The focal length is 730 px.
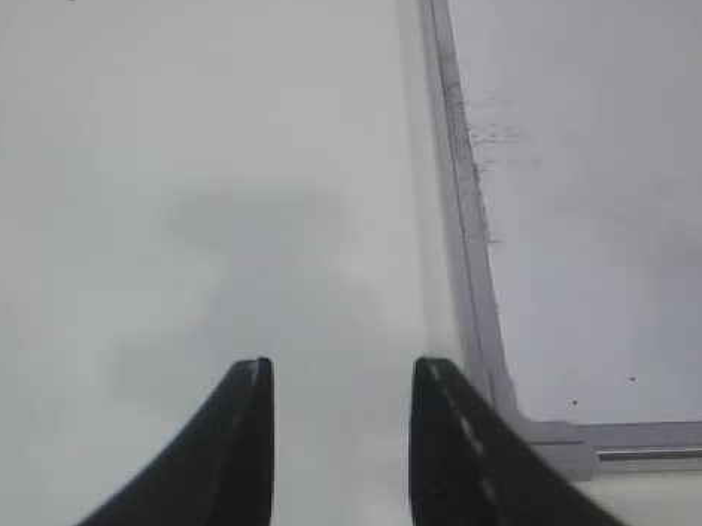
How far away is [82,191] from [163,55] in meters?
0.12

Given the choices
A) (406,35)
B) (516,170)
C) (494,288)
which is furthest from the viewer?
(406,35)

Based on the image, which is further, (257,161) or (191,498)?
(257,161)

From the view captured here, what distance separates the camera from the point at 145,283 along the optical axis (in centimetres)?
37.9

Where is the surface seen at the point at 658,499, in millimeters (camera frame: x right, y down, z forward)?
(122, 94, 305)

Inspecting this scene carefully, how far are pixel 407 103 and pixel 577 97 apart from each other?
9.7 cm

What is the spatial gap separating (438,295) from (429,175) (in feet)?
0.26

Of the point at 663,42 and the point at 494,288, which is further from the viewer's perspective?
the point at 663,42

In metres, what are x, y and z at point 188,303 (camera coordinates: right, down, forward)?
(-0.082, 0.020, 0.370)

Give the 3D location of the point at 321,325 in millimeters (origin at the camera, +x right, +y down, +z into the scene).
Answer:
(-15, 30, 357)

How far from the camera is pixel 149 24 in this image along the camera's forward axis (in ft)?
1.65

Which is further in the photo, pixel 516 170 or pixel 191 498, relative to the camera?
pixel 516 170

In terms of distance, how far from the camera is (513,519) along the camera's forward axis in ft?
0.25

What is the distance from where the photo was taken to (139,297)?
0.38m

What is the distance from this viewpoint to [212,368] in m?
0.35

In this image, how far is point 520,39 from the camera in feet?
1.48

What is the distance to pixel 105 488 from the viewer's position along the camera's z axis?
32.0 cm

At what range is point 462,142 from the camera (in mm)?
408

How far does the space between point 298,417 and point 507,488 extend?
0.843 ft

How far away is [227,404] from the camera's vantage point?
0.327 ft

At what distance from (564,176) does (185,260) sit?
8.03 inches

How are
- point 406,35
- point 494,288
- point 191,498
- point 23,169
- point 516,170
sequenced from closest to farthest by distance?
point 191,498, point 494,288, point 516,170, point 23,169, point 406,35

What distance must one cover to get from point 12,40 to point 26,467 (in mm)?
319
